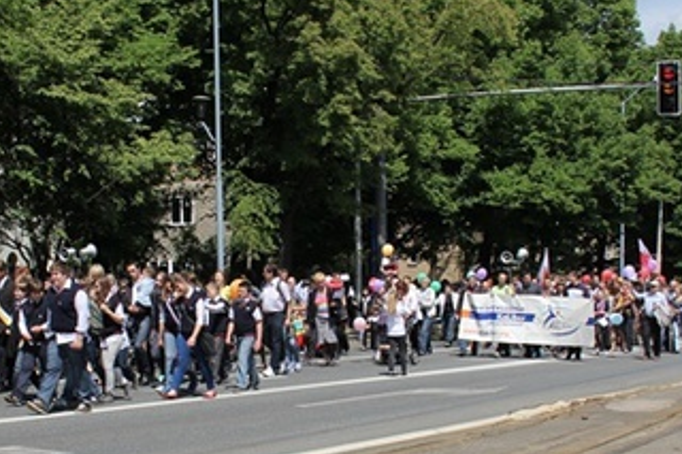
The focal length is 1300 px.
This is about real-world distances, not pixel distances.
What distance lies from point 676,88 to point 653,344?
6369mm

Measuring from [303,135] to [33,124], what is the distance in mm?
8265

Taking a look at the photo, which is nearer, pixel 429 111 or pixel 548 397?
pixel 548 397

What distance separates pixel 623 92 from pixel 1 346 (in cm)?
4458

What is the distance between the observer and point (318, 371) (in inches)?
956

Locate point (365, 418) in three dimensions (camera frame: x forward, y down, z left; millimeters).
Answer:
(15715, 2322, -297)

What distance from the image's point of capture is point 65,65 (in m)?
28.7

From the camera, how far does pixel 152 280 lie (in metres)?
20.0

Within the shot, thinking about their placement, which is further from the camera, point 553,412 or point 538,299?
point 538,299

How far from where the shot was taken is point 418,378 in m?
22.6

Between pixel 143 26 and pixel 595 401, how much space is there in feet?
64.8

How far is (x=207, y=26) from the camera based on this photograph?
3511 centimetres

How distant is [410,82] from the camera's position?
38532 mm

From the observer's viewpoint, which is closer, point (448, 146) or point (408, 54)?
point (408, 54)

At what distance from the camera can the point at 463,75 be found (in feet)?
151

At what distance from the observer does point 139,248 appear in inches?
1366

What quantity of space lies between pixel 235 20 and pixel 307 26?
235cm

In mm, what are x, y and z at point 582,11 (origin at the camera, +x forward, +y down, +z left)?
(57994, -9277, -10444)

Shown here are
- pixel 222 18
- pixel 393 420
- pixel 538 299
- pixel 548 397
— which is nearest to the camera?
pixel 393 420

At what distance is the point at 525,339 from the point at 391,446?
672 inches

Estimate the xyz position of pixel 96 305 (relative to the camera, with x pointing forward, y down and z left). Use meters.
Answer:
(17.47, 1.06, 3.30)

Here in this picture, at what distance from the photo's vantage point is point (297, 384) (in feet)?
68.5

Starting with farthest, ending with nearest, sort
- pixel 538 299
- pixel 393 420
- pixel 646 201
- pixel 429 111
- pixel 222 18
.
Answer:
pixel 646 201 → pixel 429 111 → pixel 222 18 → pixel 538 299 → pixel 393 420
